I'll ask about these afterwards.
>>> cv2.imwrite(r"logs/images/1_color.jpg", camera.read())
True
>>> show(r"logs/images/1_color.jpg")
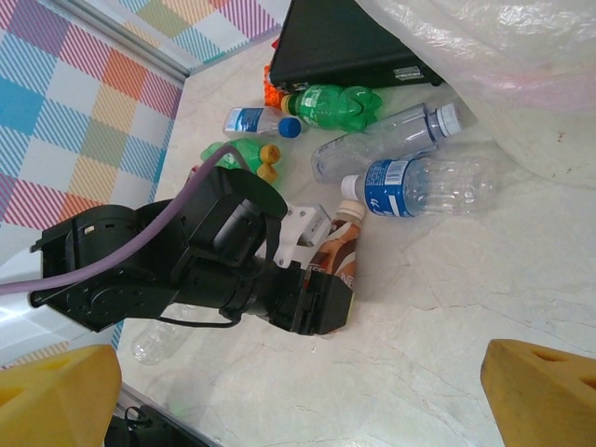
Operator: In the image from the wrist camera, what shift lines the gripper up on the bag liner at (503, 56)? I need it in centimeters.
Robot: right by 9.0 centimeters / up by 6.9 centimeters
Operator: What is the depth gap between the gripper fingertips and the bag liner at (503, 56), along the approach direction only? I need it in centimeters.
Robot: 10.8 centimeters
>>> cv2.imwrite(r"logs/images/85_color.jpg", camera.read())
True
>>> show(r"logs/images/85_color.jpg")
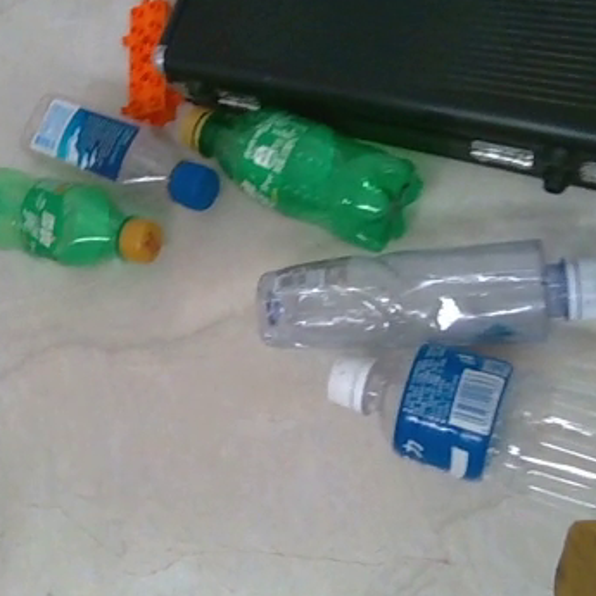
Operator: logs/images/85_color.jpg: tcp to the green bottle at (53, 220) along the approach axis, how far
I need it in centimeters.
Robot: 37.6 centimeters
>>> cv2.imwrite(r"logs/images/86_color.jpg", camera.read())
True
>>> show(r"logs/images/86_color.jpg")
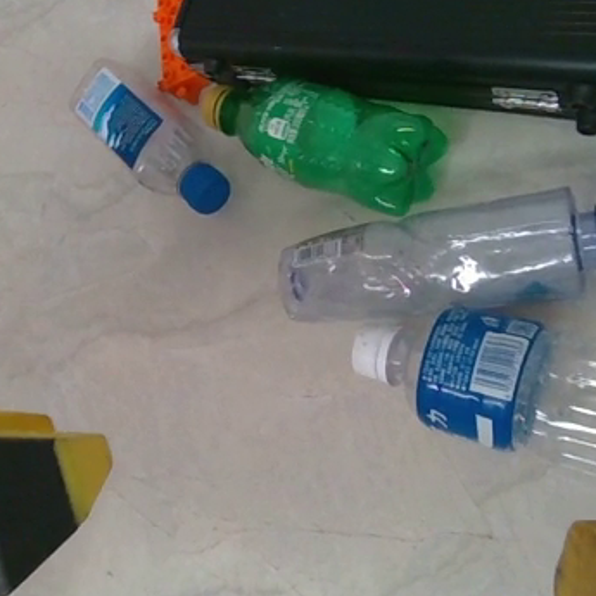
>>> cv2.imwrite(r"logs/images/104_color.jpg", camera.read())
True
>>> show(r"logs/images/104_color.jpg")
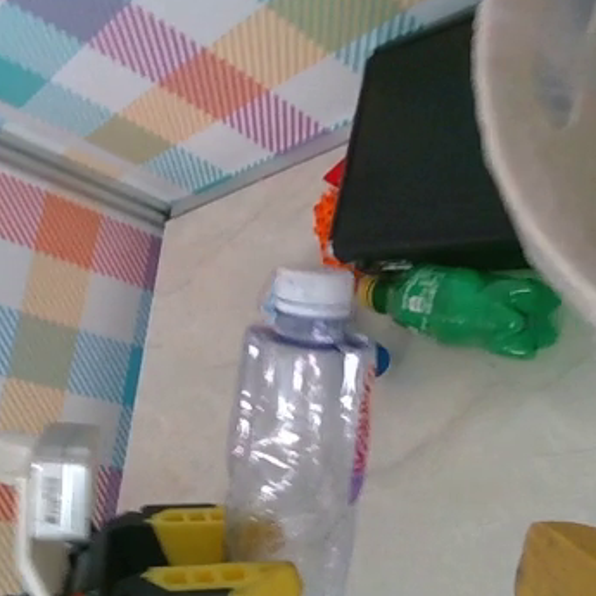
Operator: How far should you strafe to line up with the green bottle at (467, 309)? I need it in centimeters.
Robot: right by 17.9 centimeters
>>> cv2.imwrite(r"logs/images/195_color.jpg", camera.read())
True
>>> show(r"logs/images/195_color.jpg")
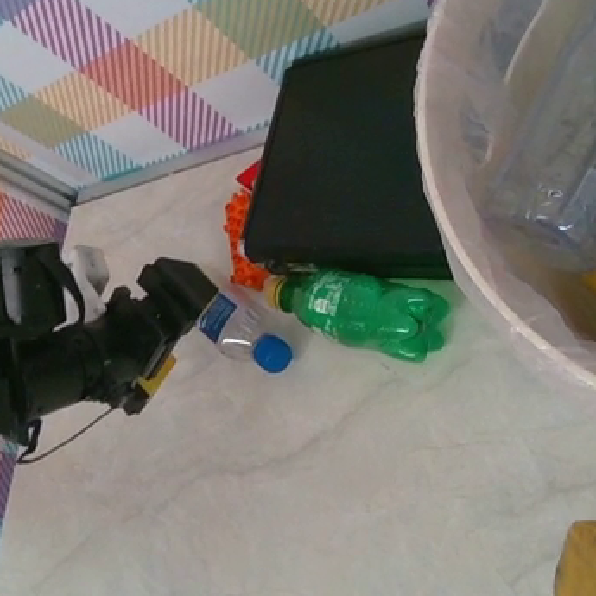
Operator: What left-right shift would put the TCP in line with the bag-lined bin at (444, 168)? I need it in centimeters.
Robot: right by 7.9 centimeters
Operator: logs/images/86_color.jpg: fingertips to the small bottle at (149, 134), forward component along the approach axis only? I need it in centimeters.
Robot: 39.7 centimeters
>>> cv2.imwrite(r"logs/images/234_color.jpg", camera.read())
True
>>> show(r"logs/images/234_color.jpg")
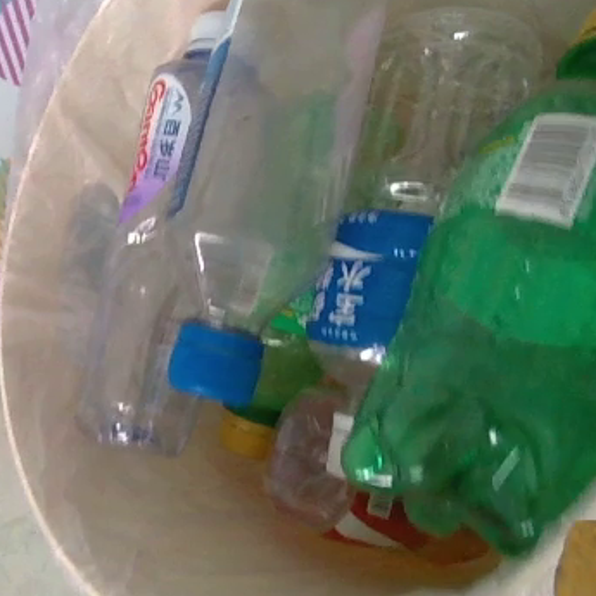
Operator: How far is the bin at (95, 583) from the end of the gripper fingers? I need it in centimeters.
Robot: 13.6 centimeters
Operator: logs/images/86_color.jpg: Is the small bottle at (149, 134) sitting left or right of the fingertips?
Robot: left
